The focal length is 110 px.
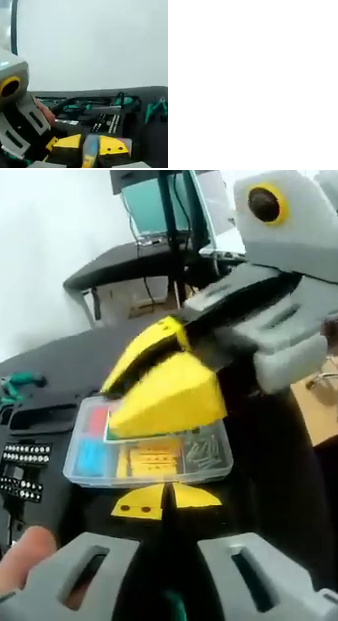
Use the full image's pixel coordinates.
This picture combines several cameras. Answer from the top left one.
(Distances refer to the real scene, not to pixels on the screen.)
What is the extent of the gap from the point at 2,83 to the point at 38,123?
78 mm

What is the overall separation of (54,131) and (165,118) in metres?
0.294

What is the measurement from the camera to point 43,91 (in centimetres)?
91.9

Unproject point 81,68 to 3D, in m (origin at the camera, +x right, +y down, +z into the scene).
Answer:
(-0.016, -0.100, 0.714)

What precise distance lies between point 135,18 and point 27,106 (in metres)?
0.650

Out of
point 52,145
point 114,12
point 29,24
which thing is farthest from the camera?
point 29,24

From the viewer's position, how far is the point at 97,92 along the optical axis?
0.607 m

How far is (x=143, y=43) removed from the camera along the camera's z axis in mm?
514

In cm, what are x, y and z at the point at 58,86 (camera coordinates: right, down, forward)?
(-19.3, 1.8, 82.9)

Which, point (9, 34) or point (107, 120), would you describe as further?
point (9, 34)

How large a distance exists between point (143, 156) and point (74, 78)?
2.162ft

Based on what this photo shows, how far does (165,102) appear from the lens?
30.2 cm

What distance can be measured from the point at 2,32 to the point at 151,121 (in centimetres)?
132.6

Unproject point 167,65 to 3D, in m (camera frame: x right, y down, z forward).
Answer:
(0.464, -0.109, 0.480)

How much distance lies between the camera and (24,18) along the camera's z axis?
845 millimetres

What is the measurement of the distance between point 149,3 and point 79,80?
0.678 metres

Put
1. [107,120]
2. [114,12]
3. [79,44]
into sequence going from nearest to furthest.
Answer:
[107,120]
[114,12]
[79,44]

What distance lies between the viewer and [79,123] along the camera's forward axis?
26.3cm

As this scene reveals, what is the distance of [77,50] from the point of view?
69.8 centimetres

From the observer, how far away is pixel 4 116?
0.107 metres

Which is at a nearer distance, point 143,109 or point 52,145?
point 52,145

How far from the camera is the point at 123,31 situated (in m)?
0.547

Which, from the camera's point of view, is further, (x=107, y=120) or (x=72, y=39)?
(x=72, y=39)
